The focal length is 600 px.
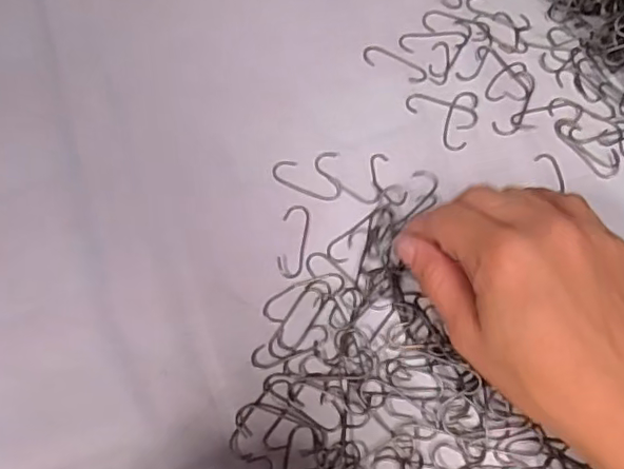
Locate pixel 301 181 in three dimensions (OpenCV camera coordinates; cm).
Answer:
(-0.6, -3.0, 34.6)

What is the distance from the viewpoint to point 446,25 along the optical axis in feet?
1.249

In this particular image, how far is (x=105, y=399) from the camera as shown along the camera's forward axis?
0.985ft

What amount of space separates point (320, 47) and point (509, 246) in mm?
211

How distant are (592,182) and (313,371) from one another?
0.627ft

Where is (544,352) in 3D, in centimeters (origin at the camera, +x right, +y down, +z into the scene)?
(8.4, 4.3, 21.5)

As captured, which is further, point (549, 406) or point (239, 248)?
point (239, 248)

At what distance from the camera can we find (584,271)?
0.731 feet

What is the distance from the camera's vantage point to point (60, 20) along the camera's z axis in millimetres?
390

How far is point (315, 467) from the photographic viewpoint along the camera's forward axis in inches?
11.21

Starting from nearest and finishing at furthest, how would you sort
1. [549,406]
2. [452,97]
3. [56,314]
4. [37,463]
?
[549,406], [37,463], [56,314], [452,97]

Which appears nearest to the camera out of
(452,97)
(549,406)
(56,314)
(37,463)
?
(549,406)

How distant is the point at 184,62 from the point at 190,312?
16.0 cm

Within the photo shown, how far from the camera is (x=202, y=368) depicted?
307 millimetres

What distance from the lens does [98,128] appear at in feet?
1.188

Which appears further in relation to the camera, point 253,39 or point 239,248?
point 253,39

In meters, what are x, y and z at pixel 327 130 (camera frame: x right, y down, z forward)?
(0.009, -0.062, 0.359)

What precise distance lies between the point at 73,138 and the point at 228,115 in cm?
9.2

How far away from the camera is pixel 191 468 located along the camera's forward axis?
11.33 inches

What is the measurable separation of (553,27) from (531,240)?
0.216m

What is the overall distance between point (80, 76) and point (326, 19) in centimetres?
15.9

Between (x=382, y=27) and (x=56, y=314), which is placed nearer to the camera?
(x=56, y=314)

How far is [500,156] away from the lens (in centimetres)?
34.5
